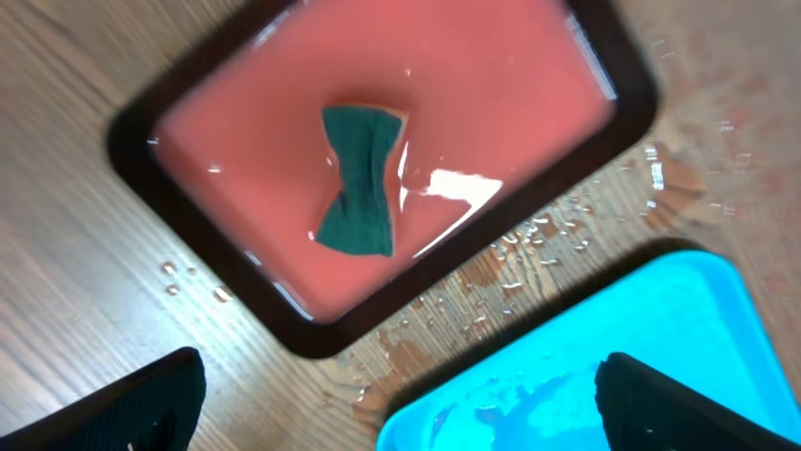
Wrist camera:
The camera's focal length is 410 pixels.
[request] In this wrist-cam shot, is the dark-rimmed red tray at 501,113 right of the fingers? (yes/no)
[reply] Yes.
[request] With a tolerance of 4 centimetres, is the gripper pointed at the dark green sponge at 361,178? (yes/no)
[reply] Yes.
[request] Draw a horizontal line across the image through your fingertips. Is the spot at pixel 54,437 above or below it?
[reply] Below.
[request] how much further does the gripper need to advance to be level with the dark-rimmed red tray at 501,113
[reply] 190 millimetres.
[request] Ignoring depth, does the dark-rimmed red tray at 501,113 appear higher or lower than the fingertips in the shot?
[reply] Higher.
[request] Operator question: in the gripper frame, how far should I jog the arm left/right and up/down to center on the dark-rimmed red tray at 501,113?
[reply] 63 millimetres right; 24 millimetres up.
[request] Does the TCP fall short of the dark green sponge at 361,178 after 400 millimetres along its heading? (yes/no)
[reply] No.
